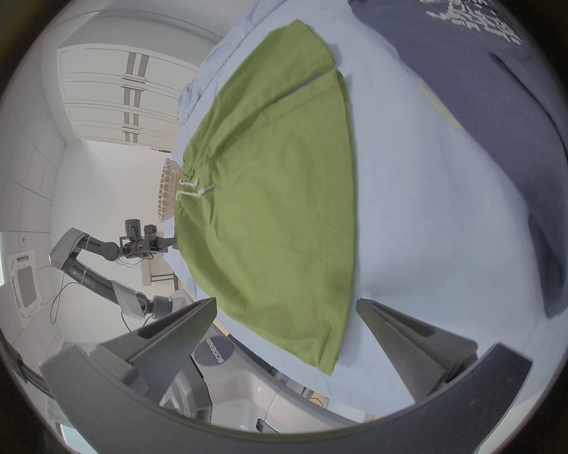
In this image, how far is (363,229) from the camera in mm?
93

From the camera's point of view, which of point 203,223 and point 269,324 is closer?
point 269,324

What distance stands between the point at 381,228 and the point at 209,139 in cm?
33.8

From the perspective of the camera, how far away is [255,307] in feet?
0.547

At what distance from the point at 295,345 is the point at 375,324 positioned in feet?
0.302

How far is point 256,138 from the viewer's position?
186mm

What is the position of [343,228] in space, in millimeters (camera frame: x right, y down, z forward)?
(42, 1, 103)

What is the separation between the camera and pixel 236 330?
20.6cm

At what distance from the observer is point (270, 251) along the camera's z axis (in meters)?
0.155

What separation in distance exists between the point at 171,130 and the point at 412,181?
235.7 cm

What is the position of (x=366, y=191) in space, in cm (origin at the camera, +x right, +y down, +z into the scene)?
(5.5, -2.3, 9.3)

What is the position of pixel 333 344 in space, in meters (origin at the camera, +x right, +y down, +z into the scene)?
(0.040, 0.092, 0.099)

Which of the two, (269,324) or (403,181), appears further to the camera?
(269,324)

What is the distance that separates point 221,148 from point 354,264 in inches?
10.19

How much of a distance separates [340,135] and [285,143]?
6.2 centimetres

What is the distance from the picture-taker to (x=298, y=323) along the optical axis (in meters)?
0.124

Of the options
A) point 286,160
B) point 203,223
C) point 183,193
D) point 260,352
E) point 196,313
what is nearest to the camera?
point 196,313

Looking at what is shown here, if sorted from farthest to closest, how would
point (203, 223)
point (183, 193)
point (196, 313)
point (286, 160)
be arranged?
point (183, 193), point (203, 223), point (286, 160), point (196, 313)

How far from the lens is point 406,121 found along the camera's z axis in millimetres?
71

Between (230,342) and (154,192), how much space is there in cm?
375.1

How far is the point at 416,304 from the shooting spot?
2.60 inches

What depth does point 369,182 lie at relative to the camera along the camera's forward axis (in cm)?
9.1

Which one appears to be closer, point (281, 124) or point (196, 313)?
point (196, 313)
